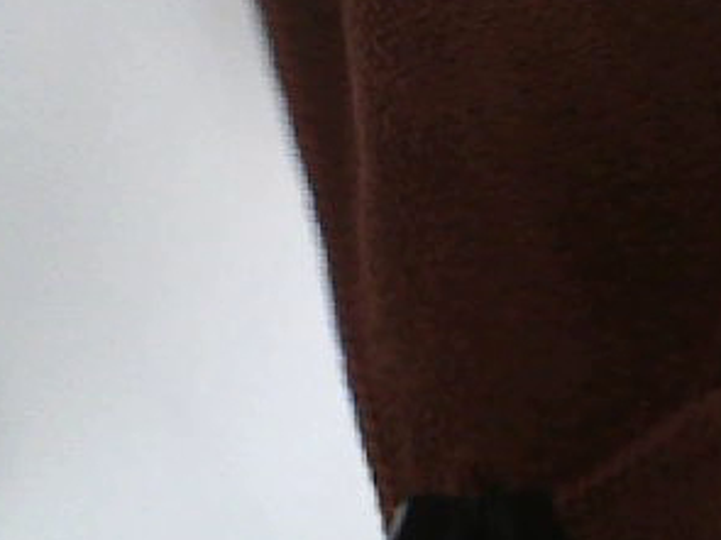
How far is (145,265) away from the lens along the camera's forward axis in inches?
10.78

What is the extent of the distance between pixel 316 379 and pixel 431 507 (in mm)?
163

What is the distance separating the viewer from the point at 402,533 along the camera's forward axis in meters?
0.11

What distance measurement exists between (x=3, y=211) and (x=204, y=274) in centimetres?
4.6

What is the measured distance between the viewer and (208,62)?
0.26m

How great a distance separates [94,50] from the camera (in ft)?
0.86

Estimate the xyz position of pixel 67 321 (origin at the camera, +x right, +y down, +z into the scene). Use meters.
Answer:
(-0.066, 0.012, 0.281)

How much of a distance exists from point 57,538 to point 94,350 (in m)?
0.05

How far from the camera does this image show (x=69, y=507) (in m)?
0.29

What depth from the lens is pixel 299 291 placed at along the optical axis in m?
0.27

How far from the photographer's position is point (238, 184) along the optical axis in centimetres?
26.5

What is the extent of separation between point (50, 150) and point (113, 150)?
14 mm

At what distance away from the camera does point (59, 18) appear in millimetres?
261

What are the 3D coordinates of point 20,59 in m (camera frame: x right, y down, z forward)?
(-0.072, -0.045, 0.265)
